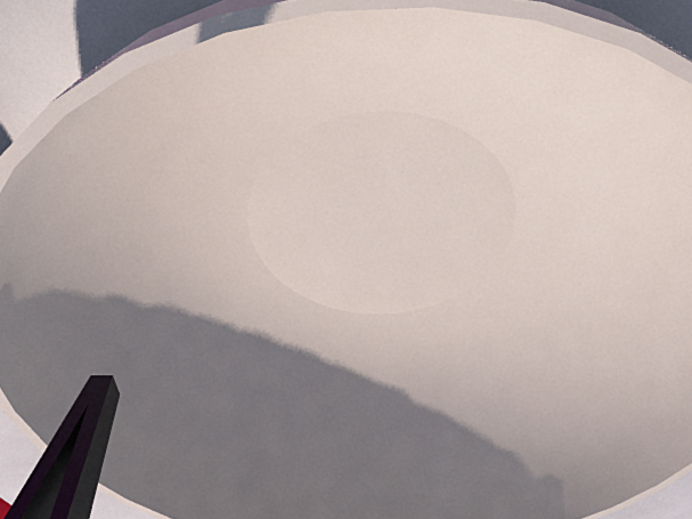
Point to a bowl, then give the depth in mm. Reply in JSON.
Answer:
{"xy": [392, 261], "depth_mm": 227}

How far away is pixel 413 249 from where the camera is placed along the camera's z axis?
0.733 feet

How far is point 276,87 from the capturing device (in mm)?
181

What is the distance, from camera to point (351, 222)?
0.710 feet

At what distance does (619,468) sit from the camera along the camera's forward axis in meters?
0.222

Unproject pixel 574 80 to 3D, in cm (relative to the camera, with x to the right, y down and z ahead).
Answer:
(5.1, -4.0, 16.7)

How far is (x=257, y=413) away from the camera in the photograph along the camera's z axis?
0.248 metres

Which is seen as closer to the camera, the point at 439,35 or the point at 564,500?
the point at 439,35

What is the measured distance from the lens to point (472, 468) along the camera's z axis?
0.248 meters

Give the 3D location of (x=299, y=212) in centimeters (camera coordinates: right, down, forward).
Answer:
(-1.3, -1.3, 21.4)

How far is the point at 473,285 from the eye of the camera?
0.234m

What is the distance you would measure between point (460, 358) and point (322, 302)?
0.166 ft

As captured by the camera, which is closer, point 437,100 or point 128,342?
point 437,100

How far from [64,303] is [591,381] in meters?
0.155

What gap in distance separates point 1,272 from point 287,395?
109mm

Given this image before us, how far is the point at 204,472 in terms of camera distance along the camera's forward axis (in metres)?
0.237

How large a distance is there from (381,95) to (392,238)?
50mm

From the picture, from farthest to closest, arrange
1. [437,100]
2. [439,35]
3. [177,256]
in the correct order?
1. [177,256]
2. [437,100]
3. [439,35]
